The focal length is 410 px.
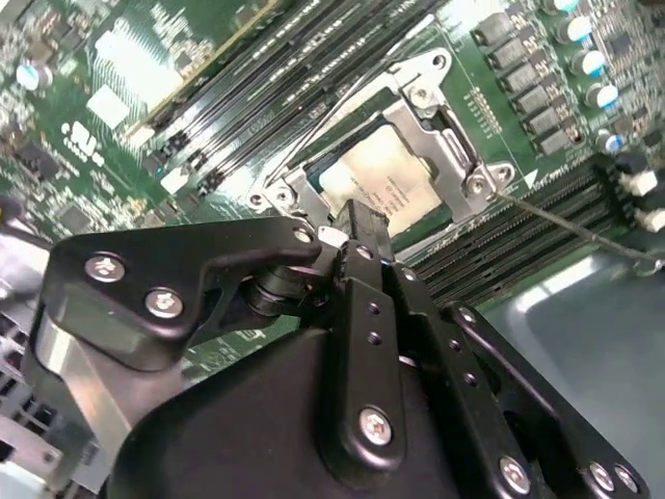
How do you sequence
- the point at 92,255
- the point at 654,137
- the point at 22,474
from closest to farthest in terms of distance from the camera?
the point at 92,255, the point at 22,474, the point at 654,137

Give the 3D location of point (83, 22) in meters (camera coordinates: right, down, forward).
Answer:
(-0.094, -0.085, 0.154)

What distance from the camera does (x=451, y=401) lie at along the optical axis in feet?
0.261

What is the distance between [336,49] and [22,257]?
0.194m

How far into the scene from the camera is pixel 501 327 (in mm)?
206

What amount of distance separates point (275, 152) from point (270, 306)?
0.087m

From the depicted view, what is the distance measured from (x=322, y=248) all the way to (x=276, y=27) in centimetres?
8.9

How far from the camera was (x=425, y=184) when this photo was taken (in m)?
0.177

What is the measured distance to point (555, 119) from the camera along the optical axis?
165 mm

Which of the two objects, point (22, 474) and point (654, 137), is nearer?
point (22, 474)

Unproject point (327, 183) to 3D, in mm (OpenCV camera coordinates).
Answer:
(-1, -27, 177)

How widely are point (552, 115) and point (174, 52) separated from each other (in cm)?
15.2

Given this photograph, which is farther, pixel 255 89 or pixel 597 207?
pixel 597 207

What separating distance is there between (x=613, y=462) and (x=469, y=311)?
0.160ft

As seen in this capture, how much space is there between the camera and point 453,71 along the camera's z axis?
0.162 metres

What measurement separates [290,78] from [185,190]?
0.205 ft

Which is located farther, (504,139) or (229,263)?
(504,139)

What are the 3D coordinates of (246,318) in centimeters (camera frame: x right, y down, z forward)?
(-2.2, 1.9, 10.9)

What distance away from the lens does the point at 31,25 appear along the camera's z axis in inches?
6.06

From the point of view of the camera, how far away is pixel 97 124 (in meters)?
0.172

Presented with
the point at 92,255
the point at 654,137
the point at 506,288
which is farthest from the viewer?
the point at 506,288

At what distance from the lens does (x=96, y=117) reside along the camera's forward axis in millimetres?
171

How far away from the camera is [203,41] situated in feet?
0.515
